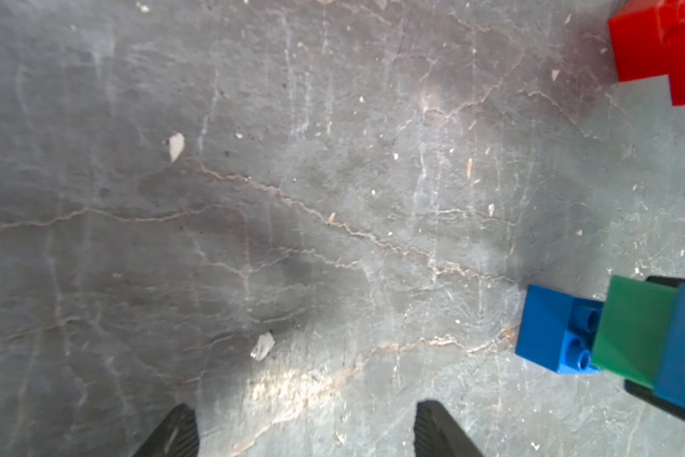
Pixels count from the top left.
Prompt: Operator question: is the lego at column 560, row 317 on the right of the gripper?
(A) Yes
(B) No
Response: A

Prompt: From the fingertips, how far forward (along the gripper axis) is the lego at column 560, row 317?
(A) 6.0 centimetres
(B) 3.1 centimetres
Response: A

